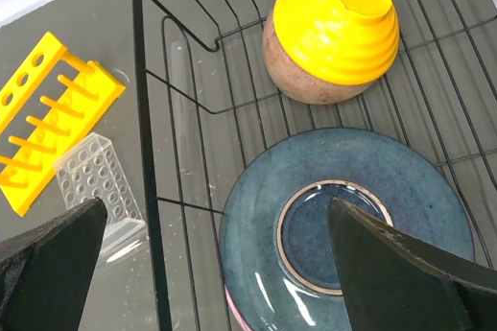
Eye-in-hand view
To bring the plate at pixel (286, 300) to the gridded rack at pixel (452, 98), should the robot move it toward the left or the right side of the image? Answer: right
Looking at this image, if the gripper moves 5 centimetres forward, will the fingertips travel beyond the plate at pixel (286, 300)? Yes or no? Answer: yes
